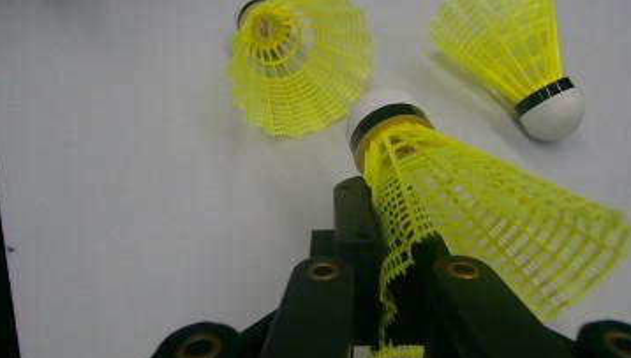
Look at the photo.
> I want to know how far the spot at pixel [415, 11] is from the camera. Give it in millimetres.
238
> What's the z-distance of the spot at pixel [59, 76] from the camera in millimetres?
204
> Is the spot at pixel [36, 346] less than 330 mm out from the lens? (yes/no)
yes
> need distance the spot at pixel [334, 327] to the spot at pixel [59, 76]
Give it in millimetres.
213
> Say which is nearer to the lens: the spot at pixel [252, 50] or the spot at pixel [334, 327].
spot at pixel [334, 327]
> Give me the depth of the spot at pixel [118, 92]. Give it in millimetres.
198
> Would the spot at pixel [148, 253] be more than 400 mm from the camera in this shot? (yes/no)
no
